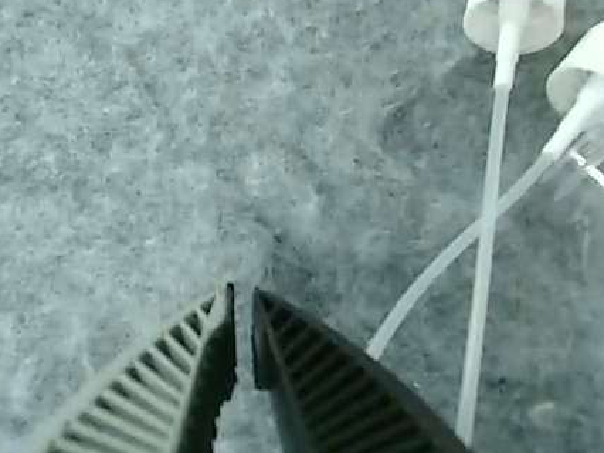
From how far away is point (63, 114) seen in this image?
6.07 inches

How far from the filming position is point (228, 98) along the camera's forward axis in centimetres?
15.4

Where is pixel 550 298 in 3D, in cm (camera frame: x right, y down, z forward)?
(5.5, 1.6, 14.2)

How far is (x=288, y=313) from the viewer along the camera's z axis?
4.89 inches

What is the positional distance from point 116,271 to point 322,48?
0.072 meters

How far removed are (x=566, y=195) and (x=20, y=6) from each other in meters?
0.139

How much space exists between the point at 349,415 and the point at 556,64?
0.103m

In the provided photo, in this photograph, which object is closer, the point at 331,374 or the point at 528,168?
the point at 331,374

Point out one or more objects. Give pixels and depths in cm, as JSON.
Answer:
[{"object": "grey table", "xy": [36, 104], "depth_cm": 15.5}]

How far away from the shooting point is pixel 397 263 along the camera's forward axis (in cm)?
14.4

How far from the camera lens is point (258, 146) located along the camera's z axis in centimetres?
15.1

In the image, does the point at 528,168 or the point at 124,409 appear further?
the point at 528,168

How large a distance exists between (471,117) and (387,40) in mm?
27

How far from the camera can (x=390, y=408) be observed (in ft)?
0.316

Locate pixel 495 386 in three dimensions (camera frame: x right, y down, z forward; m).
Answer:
(0.042, 0.035, 0.138)

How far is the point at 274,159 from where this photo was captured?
0.150 m

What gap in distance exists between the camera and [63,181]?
5.94 inches
